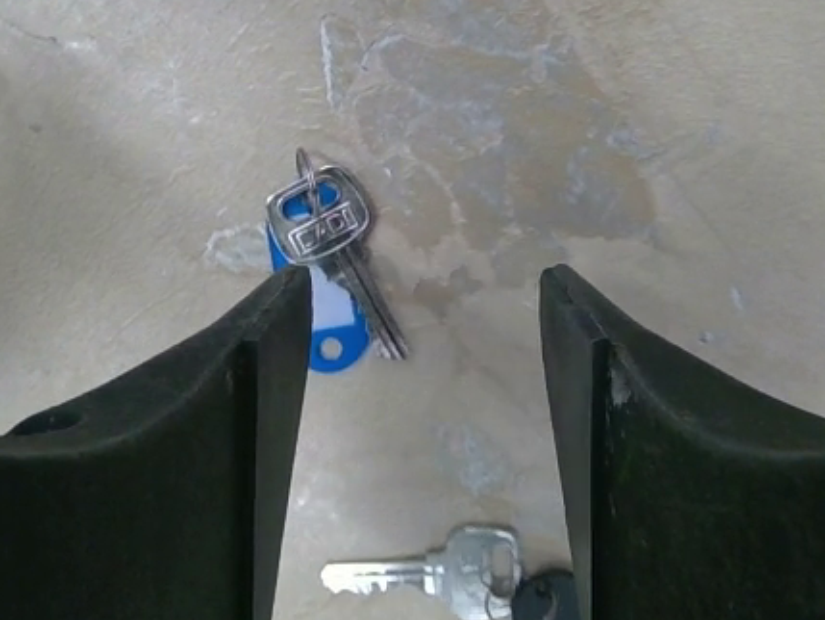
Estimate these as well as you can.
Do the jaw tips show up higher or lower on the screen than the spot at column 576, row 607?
In the photo, the jaw tips appear higher than the spot at column 576, row 607.
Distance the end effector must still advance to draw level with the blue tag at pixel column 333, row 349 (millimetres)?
11 millimetres in the pointing direction.
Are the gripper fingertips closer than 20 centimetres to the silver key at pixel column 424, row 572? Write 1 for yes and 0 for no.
1
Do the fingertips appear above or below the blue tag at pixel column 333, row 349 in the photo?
The fingertips appear above the blue tag at pixel column 333, row 349 in the photo.
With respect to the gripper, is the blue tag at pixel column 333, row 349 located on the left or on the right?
Left!
